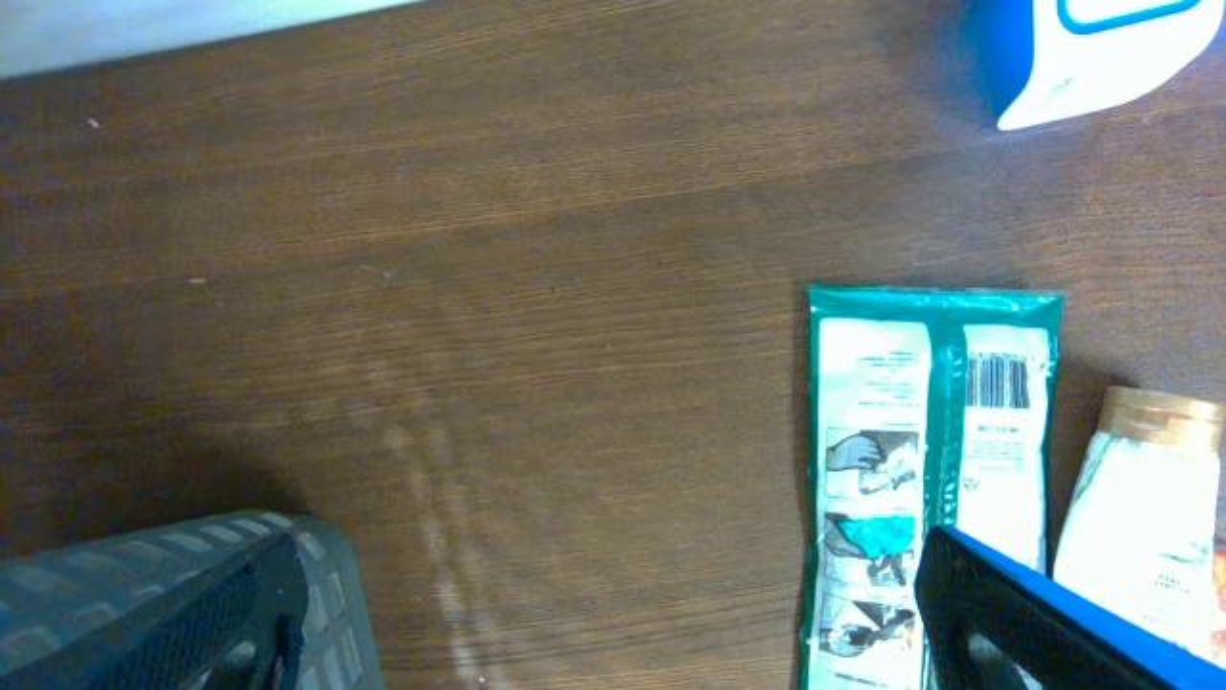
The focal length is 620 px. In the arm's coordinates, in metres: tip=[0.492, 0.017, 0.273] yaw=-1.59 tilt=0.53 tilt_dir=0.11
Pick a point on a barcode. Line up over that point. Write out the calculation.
Barcode: pixel (998, 376)
Going straight down, the gripper lands at: (649, 433)
Gap right in the picture ~ 0.195 m
Gap up in the picture ~ 0.036 m
Picture right, in the arm's axes = (cos(yaw), sin(yaw)) = (cos(-1.59), sin(-1.59)) = (-0.019, -1.000)
Picture up, in the arm's axes = (-sin(yaw), cos(yaw)) = (1.000, -0.019)
Move = gap right * picture right + gap up * picture up = 0.195 * (-0.019, -1.000) + 0.036 * (1.000, -0.019) = (0.032, -0.196) m
New position = tip + move = (0.492, 0.017) + (0.032, -0.196) = (0.524, -0.179) m
Distance to move = sqrt(0.032**2 + (-0.196)**2) = 0.199 m
Lined up already (within 0.02 m)? 0.199 >= 0.02, so no
